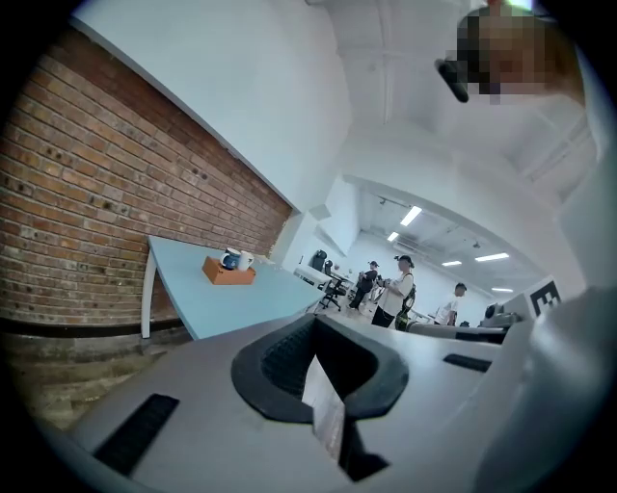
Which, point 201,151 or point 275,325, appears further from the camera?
point 201,151

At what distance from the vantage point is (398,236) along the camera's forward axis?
499.9 cm

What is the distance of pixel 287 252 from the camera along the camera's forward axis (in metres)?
1.655

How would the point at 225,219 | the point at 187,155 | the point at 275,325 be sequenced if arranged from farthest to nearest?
the point at 225,219, the point at 187,155, the point at 275,325

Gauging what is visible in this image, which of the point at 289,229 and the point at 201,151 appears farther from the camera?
the point at 289,229

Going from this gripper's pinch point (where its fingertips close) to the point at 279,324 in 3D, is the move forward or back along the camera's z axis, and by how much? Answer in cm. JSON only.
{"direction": "back", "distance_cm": 1.9}

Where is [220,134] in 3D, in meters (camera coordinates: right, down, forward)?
(-0.480, -0.598, 0.586)

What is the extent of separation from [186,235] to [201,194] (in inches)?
11.24

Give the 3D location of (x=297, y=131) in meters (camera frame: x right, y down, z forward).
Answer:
(-0.110, -0.960, 1.024)

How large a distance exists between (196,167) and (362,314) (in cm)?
447.9

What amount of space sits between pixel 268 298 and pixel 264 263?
666 millimetres

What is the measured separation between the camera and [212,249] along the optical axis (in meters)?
0.961

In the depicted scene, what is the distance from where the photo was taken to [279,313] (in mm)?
633

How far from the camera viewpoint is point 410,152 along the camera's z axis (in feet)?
4.666

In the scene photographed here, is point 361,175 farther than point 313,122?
Yes

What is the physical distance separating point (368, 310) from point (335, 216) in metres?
3.136

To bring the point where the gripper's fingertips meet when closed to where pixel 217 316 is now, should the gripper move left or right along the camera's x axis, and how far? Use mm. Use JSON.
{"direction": "left", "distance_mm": 316}

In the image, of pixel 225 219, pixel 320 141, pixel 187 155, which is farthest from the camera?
pixel 320 141

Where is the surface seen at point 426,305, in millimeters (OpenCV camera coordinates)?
(4347, 2233, 4390)

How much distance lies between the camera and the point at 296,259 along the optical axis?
6.258ft

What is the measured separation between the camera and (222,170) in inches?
32.09

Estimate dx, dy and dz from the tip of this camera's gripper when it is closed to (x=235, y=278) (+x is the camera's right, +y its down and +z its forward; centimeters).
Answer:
(-37.9, 10.8, 55.7)

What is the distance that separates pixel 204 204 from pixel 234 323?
0.790 m

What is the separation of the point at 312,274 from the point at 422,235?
4.296 meters

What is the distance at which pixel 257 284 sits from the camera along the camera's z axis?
0.823 m

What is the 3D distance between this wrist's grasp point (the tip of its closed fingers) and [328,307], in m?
3.476

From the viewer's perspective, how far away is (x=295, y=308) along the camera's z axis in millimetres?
764
